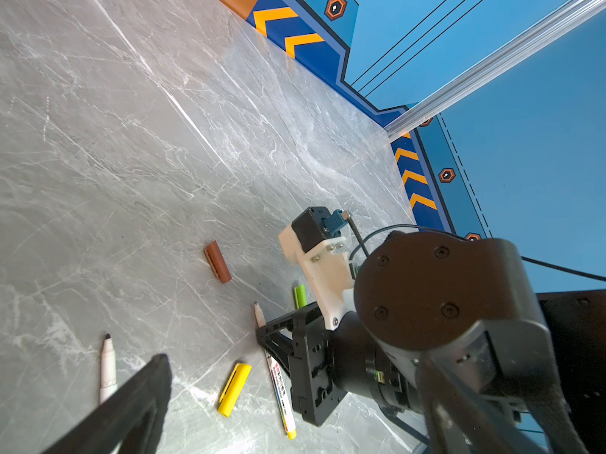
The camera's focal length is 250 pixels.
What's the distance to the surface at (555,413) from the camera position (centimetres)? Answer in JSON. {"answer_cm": 11.3}
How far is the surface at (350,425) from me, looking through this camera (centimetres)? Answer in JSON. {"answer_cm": 33.1}
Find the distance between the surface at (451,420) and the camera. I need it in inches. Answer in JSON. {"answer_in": 3.2}
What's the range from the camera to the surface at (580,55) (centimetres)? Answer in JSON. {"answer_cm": 61.8}
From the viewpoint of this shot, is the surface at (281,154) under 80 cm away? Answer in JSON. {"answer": true}
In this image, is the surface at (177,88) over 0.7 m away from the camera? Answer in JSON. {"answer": false}
